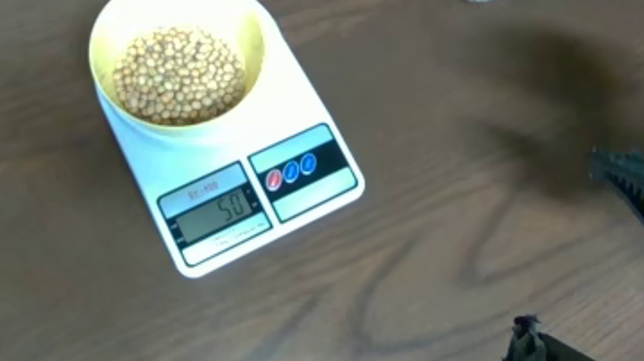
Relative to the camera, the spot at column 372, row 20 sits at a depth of 0.509 m.
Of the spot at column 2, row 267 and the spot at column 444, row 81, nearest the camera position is the spot at column 2, row 267.
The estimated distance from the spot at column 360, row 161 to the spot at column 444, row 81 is 0.106 m.
